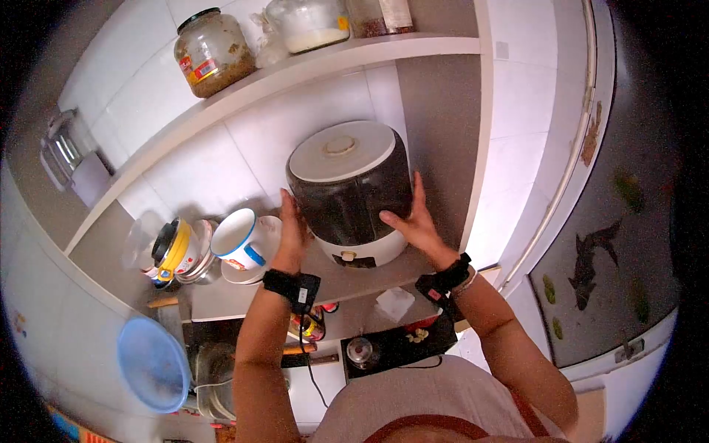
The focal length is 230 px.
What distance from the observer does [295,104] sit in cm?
44.7

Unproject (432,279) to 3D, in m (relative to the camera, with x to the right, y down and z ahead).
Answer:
(0.160, 0.092, 0.372)

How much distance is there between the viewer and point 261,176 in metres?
0.558

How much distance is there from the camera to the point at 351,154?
0.356 metres

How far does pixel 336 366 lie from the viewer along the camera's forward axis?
2.201 feet

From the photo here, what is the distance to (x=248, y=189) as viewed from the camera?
578 mm

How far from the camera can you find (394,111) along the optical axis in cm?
45.8

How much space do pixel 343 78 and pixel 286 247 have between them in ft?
1.190

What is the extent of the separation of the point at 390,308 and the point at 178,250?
2.094 feet

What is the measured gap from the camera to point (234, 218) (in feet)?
1.646

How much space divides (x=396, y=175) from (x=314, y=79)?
274 millimetres

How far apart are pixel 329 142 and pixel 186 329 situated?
0.679 meters

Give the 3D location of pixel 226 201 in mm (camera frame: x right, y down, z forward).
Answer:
(-336, -74, 595)

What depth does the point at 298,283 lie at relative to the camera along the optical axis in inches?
13.93

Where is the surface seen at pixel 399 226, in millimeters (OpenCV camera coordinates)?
(93, -1, 358)

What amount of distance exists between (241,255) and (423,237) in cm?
38.0

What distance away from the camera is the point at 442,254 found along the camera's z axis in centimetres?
35.2
